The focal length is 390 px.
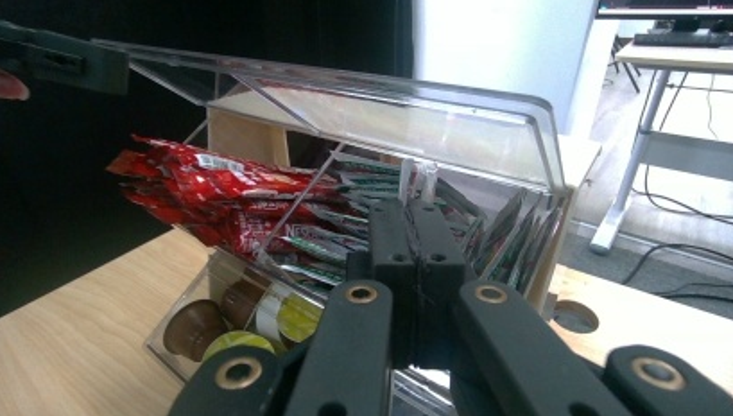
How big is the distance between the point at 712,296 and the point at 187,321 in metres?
1.723

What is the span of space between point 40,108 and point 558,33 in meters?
1.670

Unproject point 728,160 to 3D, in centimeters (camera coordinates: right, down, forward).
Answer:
(134.6, -17.7, 143.1)

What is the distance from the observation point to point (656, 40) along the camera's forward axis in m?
1.319

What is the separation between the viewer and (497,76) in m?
1.638

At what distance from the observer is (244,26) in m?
1.338

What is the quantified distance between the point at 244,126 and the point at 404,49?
1503 mm

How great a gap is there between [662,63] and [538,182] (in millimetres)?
1390

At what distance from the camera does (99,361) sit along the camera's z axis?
0.401 meters

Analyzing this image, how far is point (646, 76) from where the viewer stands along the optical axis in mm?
3352

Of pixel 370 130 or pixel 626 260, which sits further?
pixel 626 260

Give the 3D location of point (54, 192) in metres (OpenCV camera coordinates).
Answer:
(-0.826, -0.041, 1.029)

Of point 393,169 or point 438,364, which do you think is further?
point 393,169

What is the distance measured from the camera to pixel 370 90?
0.422 feet

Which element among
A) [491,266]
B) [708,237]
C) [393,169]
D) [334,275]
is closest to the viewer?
[491,266]

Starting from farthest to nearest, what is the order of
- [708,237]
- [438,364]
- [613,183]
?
[613,183] > [708,237] > [438,364]

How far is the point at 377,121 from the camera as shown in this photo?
0.161m

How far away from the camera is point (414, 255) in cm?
8.3

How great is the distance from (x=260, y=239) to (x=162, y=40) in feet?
3.891

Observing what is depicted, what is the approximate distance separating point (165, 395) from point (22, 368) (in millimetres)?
166

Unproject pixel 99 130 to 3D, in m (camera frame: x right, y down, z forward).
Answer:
(-0.741, -0.217, 1.077)

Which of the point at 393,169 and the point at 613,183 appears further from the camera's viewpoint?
the point at 613,183

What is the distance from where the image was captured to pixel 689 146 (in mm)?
1482
